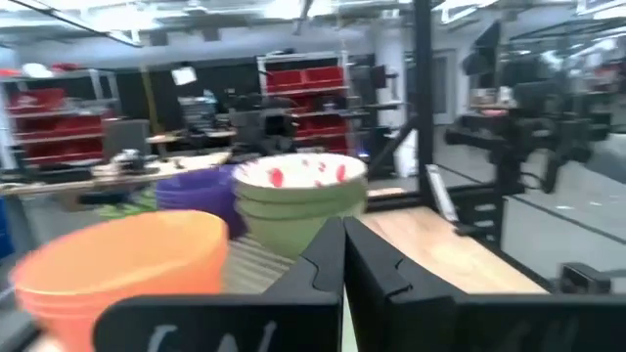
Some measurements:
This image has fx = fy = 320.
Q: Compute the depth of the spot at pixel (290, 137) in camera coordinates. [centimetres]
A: 60.9 centimetres
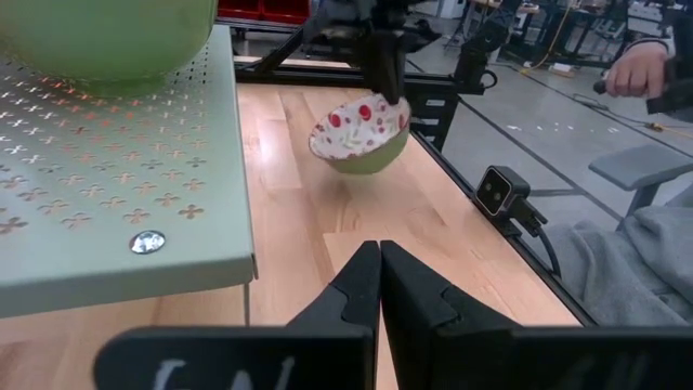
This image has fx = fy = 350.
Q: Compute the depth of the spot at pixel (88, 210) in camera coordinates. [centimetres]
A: 10.7 centimetres
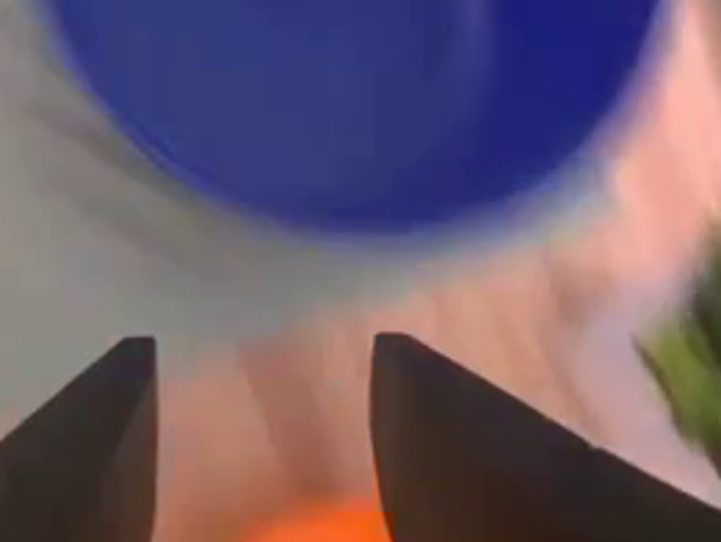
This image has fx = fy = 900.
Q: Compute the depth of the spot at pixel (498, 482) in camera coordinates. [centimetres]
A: 7.7 centimetres
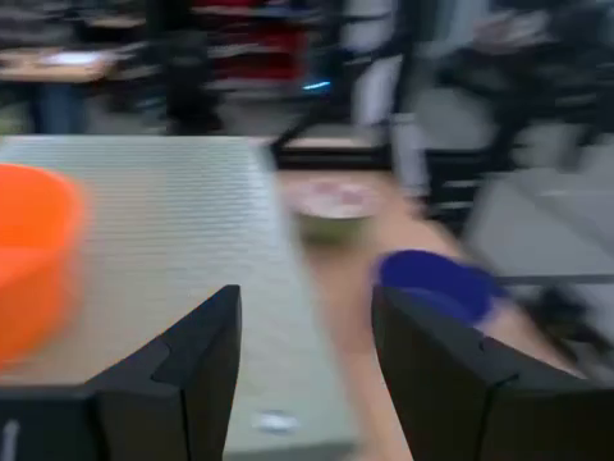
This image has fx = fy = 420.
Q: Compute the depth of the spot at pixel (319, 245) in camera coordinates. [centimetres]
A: 53.9 centimetres
